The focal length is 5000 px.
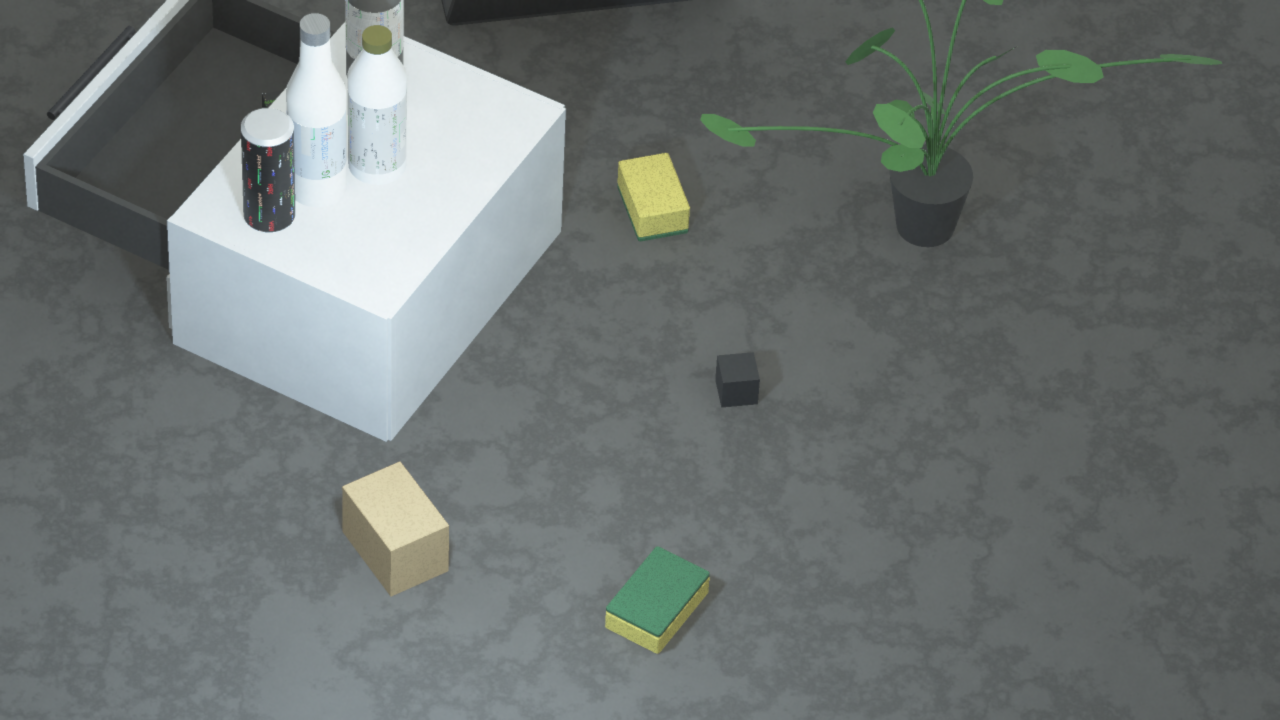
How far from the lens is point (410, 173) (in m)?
5.137

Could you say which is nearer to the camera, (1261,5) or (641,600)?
(641,600)

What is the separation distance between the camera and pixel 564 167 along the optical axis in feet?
17.749

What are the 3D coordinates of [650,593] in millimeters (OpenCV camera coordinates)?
(10, 232, 4973)

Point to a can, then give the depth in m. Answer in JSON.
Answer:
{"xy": [268, 170], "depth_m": 5.000}

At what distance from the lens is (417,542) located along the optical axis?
496.0cm

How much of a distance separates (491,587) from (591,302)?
1.328 feet

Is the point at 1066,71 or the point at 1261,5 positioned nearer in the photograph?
the point at 1066,71

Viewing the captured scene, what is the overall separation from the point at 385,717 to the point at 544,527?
0.956 ft

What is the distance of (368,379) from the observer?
508.1cm

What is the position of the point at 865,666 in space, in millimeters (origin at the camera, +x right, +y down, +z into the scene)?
(224, 304, 4962)

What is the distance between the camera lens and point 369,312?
500.5cm

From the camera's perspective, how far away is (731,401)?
203.96 inches

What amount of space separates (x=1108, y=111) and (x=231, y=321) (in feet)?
3.379

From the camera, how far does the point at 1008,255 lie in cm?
534.7

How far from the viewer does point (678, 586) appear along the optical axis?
196.07 inches

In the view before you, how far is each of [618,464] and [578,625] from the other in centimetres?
21.7
